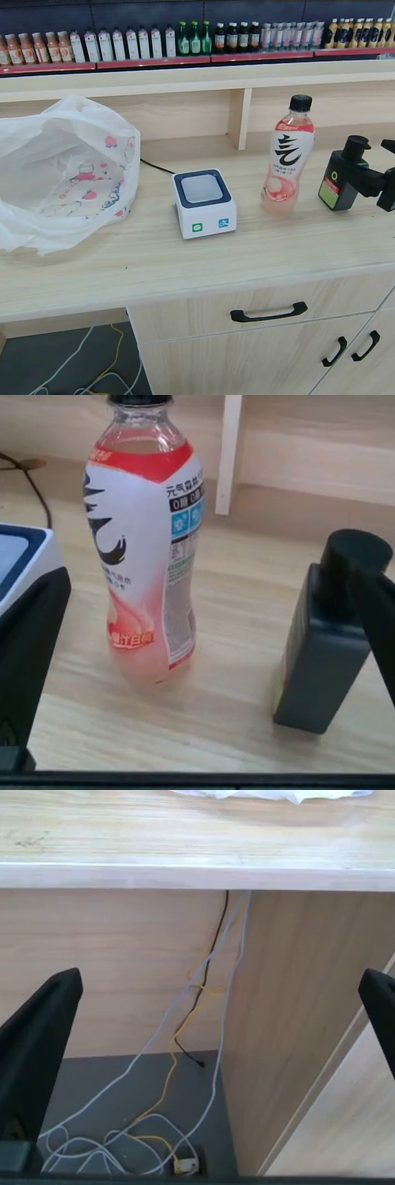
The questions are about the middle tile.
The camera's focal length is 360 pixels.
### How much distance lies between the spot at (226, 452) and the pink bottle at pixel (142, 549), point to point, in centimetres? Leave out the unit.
28.4

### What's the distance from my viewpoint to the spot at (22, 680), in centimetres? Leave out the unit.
8.5

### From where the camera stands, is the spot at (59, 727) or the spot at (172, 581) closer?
spot at (172, 581)

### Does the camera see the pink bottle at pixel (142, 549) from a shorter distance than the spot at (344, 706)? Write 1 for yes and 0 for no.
1

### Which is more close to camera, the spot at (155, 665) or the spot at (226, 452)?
spot at (155, 665)

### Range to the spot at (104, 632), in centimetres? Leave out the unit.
33.0

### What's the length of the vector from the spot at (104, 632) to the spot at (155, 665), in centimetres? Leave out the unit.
9.8

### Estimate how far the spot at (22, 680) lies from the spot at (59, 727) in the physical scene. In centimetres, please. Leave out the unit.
20.7

